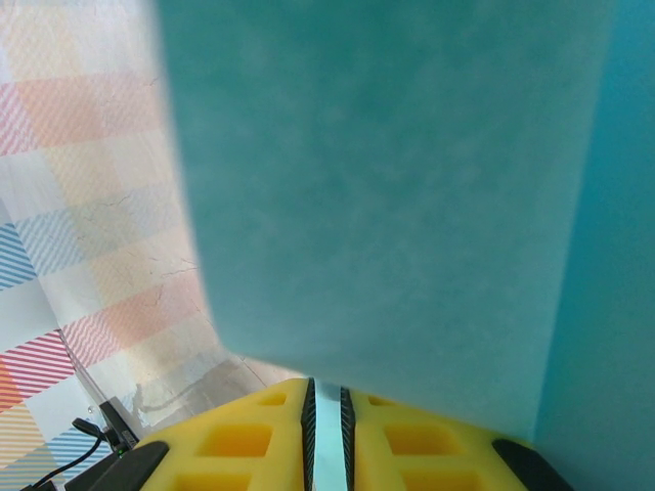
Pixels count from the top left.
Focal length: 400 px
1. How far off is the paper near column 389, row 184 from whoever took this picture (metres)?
0.058 metres.
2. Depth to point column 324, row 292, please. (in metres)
0.071 metres.
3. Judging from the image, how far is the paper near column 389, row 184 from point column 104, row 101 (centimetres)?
12.2 centimetres.
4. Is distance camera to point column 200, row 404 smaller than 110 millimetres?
No.
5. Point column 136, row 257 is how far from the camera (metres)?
0.176 metres.
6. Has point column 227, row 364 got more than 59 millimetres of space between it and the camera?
Yes.
